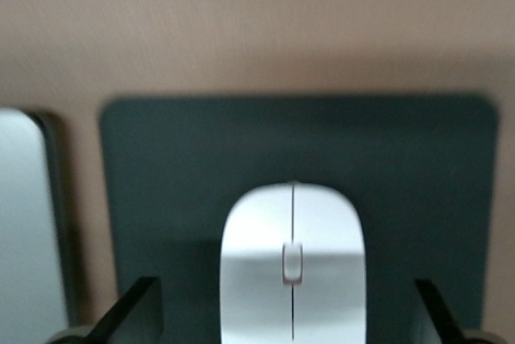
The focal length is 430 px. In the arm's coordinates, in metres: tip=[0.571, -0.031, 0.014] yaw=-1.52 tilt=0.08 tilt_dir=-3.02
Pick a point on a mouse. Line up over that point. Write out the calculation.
Mouse: pixel (293, 244)
Where the gripper would land: (286, 297)
Gap right in the picture ~ 0.003 m
Gap up in the picture ~ 0.021 m
Picture right, in the arm's axes = (cos(yaw), sin(yaw)) = (cos(-1.52), sin(-1.52)) = (0.051, -0.999)
Picture up, in the arm's axes = (-sin(yaw), cos(yaw)) = (0.999, 0.051)
Move = gap right * picture right + gap up * picture up = 0.003 * (0.051, -0.999) + 0.021 * (0.999, 0.051) = (0.021, -0.002) m
New position = tip + move = (0.571, -0.031) + (0.021, -0.002) = (0.592, -0.033) m
Distance to move = sqrt(0.021**2 + (-0.002)**2) = 0.021 m
Already lined up (within 0.02 m)? 0.021 >= 0.02, so no
